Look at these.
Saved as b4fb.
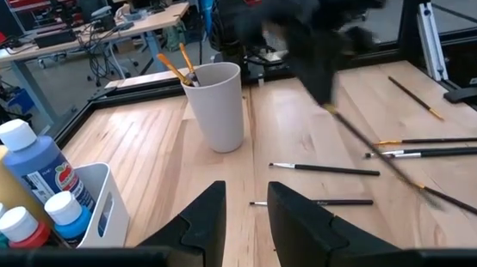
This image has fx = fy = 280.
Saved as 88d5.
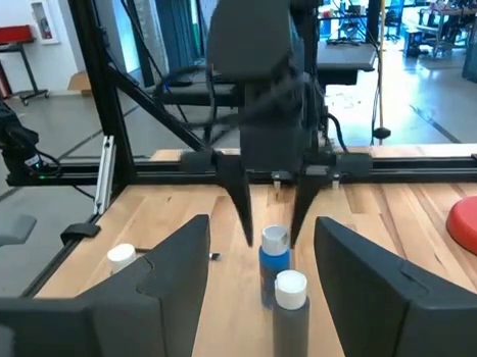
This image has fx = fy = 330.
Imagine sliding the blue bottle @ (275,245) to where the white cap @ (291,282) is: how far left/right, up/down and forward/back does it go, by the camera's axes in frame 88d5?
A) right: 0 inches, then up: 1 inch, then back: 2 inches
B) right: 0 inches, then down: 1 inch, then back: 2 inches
B
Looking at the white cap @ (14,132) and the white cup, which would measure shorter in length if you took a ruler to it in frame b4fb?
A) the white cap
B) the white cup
A
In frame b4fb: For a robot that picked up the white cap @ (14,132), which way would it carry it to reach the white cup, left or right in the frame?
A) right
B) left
A
